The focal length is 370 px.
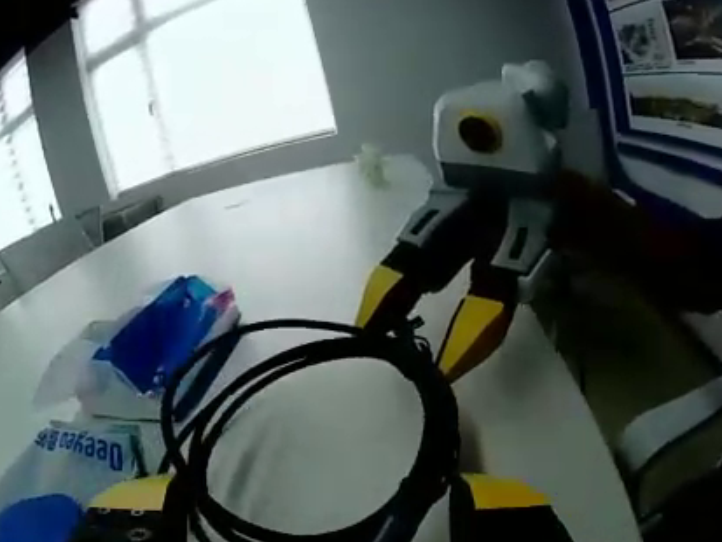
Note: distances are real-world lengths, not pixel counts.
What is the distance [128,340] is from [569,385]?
11.17 inches

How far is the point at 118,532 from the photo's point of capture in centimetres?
5.3

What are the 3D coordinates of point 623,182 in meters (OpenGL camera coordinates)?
(1.389, 0.497, -1.553)

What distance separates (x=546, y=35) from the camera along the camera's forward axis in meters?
1.620

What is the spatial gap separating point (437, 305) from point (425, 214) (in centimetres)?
8.7

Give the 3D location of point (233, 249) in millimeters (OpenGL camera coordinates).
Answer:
(-207, 38, -577)

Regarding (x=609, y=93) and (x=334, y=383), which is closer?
(x=334, y=383)

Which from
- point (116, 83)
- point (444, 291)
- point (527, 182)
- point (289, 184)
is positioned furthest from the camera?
point (116, 83)

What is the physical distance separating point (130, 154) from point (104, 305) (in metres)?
2.385

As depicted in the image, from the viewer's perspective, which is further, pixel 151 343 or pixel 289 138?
pixel 289 138

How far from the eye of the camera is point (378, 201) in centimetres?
69.0

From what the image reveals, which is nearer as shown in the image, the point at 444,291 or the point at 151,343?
the point at 151,343

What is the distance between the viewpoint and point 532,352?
0.215 meters

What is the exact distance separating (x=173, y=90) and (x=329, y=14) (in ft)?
3.713

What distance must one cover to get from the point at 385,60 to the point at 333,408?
2073 millimetres

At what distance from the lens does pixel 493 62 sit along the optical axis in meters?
1.750

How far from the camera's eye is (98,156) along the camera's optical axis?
2.182m

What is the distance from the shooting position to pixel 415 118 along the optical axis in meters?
1.945

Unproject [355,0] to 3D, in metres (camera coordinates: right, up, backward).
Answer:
(0.009, 1.558, -1.707)

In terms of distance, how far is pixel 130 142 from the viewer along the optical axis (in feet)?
7.225

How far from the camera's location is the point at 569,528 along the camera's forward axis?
0.341 feet

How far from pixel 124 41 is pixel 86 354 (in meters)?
2.864

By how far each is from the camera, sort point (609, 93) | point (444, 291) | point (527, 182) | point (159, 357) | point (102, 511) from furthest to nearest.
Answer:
point (609, 93) > point (444, 291) > point (159, 357) > point (527, 182) > point (102, 511)
